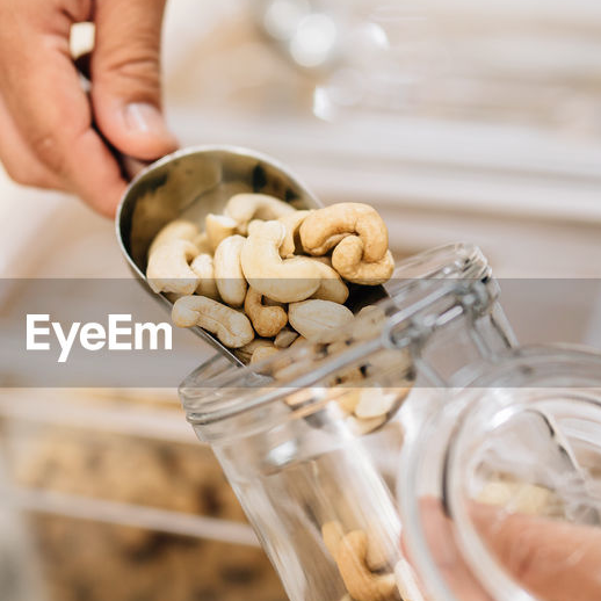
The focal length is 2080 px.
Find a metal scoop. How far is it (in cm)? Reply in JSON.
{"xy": [196, 198], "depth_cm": 67.5}
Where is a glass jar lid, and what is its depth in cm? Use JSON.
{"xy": [583, 525], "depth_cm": 55.3}
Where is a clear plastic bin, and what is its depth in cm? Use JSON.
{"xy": [38, 572], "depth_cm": 81.4}
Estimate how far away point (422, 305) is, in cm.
55.5
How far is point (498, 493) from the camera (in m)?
0.554
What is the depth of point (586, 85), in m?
1.026
